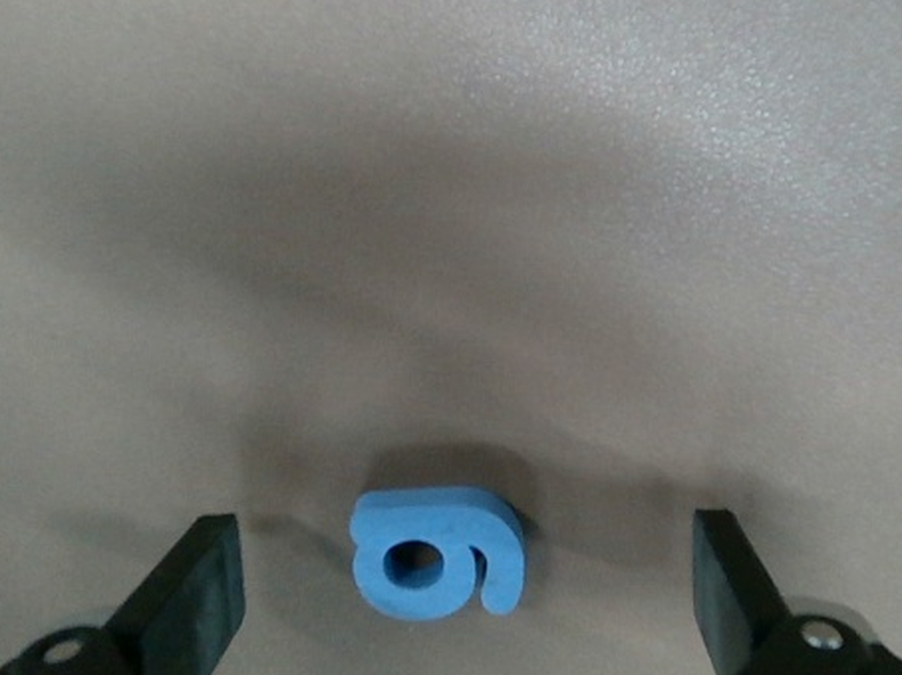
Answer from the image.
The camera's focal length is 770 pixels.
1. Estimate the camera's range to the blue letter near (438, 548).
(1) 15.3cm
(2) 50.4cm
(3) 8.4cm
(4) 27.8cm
1
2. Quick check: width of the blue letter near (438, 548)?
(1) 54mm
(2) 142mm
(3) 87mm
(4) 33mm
4
